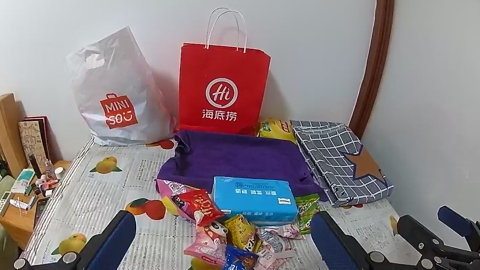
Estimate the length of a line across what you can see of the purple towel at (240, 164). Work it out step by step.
Physical span ~ 34.2 cm
Endpoints: (170, 158), (310, 171)
Span in pixels = sqrt((310 - 170)**2 + (171 - 158)**2) = 141 px
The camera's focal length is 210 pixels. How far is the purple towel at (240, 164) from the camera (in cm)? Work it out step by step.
Distance from the camera = focal length * physical span / span in pixels = 210 * 34.2 / 141 = 50.9 cm
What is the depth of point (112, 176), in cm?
44.4
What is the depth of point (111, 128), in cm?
51.1
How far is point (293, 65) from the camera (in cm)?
63.4
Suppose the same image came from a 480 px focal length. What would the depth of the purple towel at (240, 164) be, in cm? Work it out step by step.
Distance from the camera = focal length * physical span / span in pixels = 480 * 34.2 / 141 = 116.4 cm
